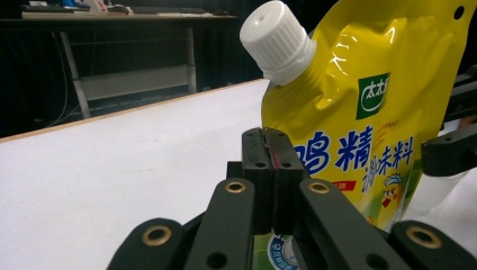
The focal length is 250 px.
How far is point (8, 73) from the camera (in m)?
1.23
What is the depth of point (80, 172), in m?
0.30
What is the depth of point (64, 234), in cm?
22.5
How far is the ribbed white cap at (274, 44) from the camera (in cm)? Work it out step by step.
Actual size: about 2.1 cm
Edges: (255, 59), (300, 25)
Apparent size = sqrt((300 - 255)^2 + (59 - 25)^2) = 56 px
Depth = focal length * actual size / apparent size = 250 * 2.1 / 56 = 9.4 cm
